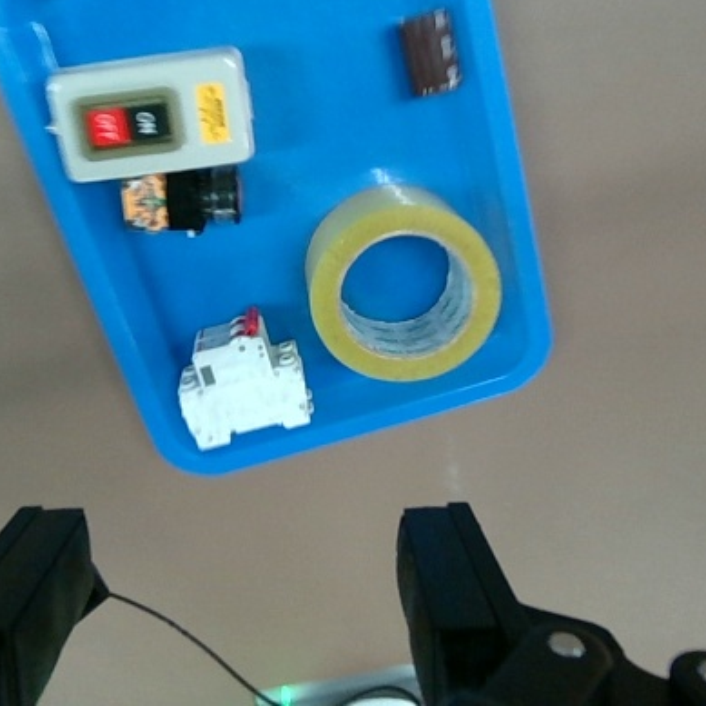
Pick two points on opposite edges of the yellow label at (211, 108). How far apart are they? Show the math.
True size ~ 2.9 cm
Edge pixels: (208, 85), (217, 142)
Size in the image = sqrt((217 - 208)**2 + (142 - 85)**2) = 58 px
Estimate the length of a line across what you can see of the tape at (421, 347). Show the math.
True size ~ 11.1 cm
Edge pixels: (307, 283), (500, 283)
Size in the image = 500 - 307 = 193 px
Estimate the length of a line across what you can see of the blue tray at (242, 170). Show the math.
True size ~ 26.1 cm
Edge pixels: (60, 225), (507, 91)
Size in the image = sqrt((507 - 60)**2 + (225 - 91)**2) = 467 px
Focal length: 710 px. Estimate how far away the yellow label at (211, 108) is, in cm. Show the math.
Distance = focal length * true size / size in the image = 710 * 2.9 / 58 = 35.5 cm
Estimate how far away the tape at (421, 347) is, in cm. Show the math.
Distance = focal length * true size / size in the image = 710 * 11.1 / 193 = 40.8 cm
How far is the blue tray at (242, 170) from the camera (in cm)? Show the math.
Distance = focal length * true size / size in the image = 710 * 26.1 / 467 = 39.7 cm
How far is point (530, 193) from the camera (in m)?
0.442
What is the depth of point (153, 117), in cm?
35.9
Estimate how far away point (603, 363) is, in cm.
48.8
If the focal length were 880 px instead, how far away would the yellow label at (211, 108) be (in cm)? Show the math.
Distance = focal length * true size / size in the image = 880 * 2.9 / 58 = 44.0 cm
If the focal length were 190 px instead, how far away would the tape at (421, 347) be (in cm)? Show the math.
Distance = focal length * true size / size in the image = 190 * 11.1 / 193 = 10.9 cm
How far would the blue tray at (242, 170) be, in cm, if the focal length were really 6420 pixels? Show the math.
Distance = focal length * true size / size in the image = 6420 * 26.1 / 467 = 358.8 cm
